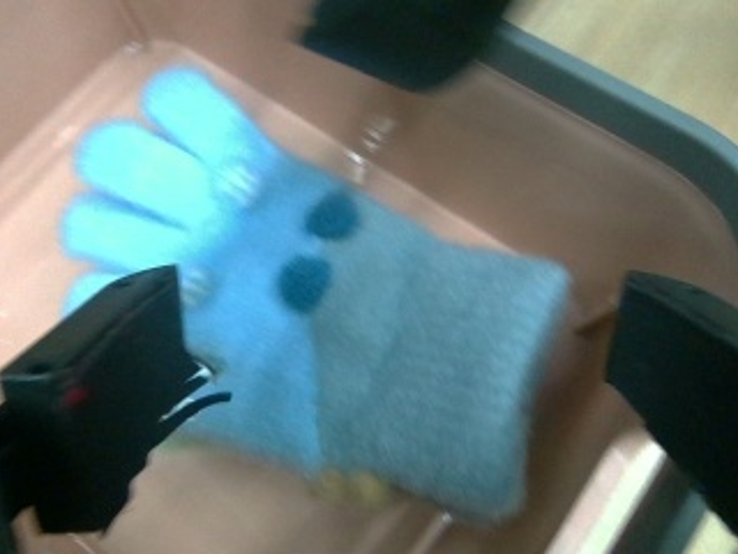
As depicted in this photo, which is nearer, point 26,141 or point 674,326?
point 674,326

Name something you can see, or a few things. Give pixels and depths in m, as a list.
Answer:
- pink tub [672,139]: 0.114 m
- light blue knitted glove [381,347]: 0.116 m

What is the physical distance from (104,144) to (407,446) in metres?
0.11

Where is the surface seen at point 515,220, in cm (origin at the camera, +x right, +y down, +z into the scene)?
(5.2, -2.0, 18.1)

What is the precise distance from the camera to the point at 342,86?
184 millimetres

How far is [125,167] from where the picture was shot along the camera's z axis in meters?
0.13

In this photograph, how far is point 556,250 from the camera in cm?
17.7

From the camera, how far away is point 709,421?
74 mm

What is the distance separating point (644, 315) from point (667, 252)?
57 mm

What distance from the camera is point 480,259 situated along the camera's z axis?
0.385 ft

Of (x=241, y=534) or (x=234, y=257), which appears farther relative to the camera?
(x=241, y=534)

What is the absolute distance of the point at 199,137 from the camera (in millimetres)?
130

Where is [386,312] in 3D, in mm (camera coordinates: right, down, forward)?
(4, 8, 118)

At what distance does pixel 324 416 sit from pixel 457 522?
7.7 cm

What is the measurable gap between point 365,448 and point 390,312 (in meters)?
0.03

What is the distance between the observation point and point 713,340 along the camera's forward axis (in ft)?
0.24

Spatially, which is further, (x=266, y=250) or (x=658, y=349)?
(x=266, y=250)

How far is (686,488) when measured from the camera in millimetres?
83
